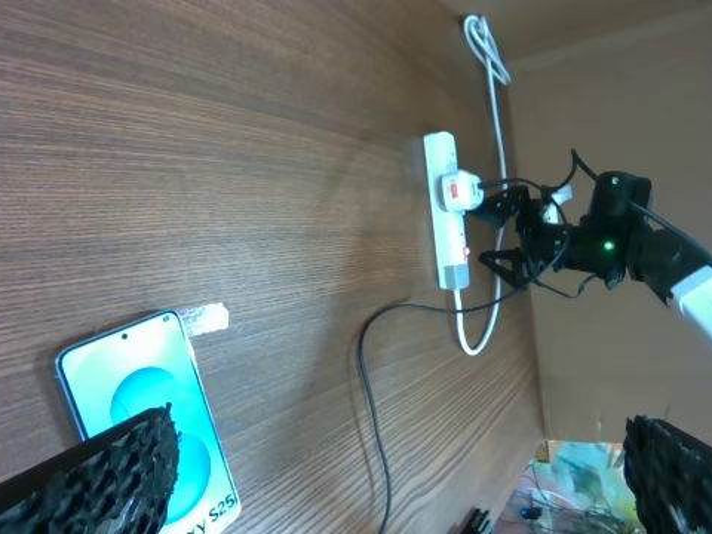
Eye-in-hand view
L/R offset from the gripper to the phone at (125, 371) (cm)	15.5 to the left
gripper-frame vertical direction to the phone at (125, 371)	down
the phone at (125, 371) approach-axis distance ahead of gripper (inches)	5.4
